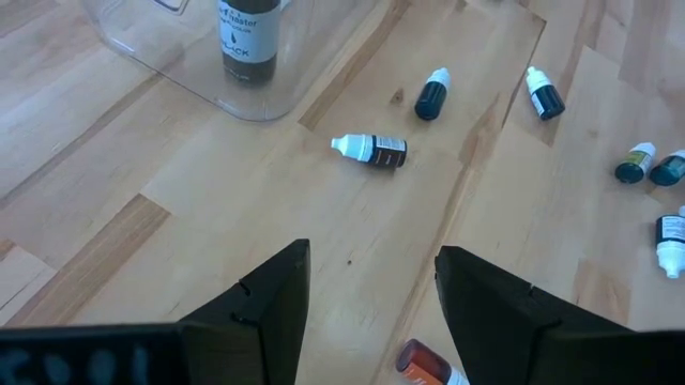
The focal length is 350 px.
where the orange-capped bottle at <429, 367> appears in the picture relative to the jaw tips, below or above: below
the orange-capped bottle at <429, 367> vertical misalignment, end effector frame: down 0.088 m
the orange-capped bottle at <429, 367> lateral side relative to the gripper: right
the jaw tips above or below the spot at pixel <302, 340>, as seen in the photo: above
